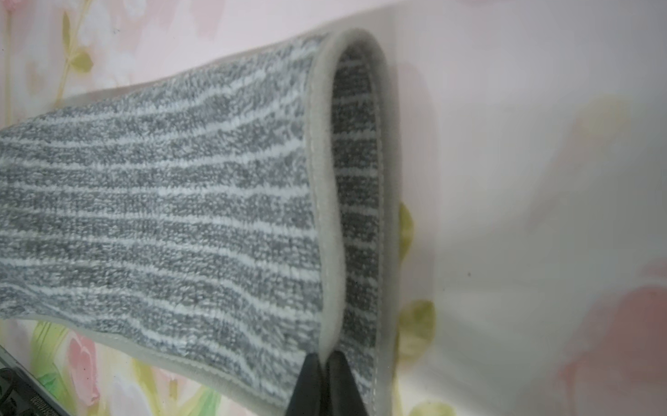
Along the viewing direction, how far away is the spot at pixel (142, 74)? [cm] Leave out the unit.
17.0
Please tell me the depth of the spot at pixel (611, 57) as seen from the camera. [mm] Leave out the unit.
82
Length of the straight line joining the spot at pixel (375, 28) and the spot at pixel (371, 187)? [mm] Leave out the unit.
54
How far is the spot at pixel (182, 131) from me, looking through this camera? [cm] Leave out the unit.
12.9
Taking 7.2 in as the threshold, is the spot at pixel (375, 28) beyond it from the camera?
No
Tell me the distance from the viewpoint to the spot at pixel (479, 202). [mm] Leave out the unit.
101
